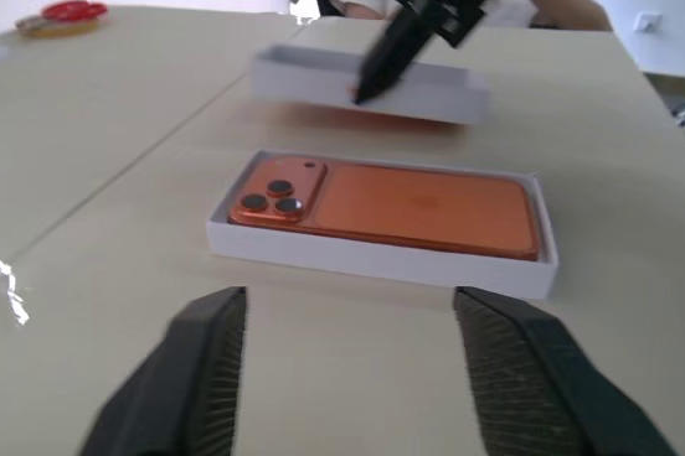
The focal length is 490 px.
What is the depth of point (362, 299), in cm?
23.7
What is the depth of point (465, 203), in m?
0.266
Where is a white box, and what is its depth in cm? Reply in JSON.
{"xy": [521, 279], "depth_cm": 23.3}
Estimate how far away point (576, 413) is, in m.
0.061
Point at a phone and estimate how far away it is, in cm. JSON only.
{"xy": [461, 213], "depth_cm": 25.8}
